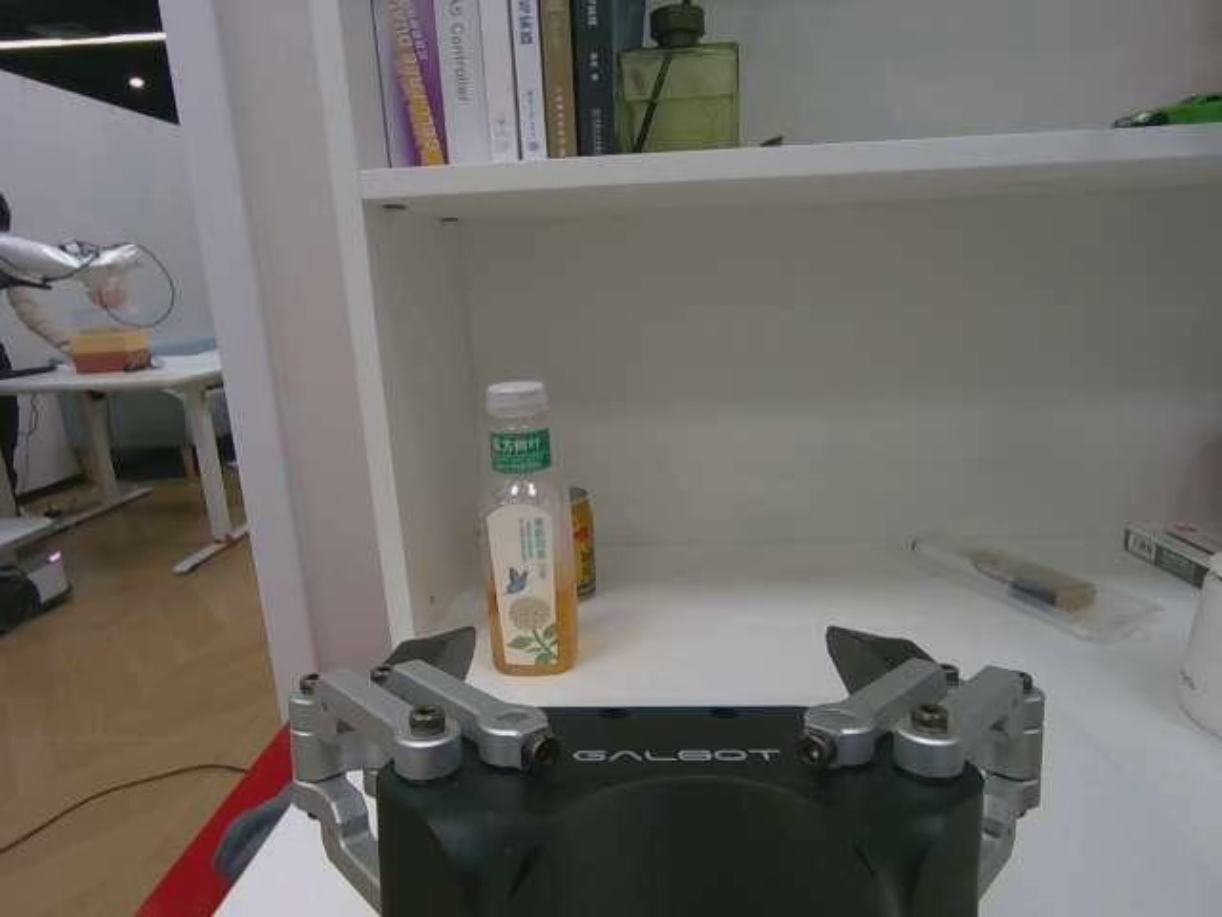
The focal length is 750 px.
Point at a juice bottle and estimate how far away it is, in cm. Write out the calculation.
Location: (524, 511)
Edges: (515, 383), (537, 673)
Size in the image = sqrt((537 - 515)**2 + (673 - 383)**2) = 291 px
Physical size ~ 20.1 cm
Distance from the camera = focal length * physical size / size in the image = 750 * 20.1 / 291 = 51.8 cm
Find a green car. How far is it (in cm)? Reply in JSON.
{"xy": [1180, 113], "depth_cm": 47.4}
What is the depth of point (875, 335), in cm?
71.1
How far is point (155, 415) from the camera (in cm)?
397.7
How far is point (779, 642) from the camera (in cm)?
56.4
